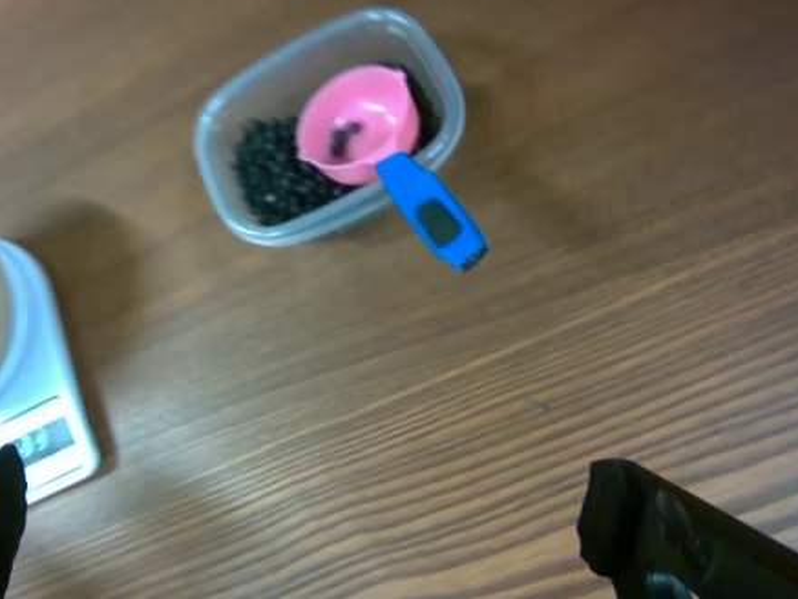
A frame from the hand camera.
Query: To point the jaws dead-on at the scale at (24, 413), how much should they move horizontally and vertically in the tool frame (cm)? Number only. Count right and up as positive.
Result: [-21.5, -20.6]
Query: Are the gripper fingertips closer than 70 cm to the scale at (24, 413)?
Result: yes
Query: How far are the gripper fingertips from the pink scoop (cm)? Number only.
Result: 32.2
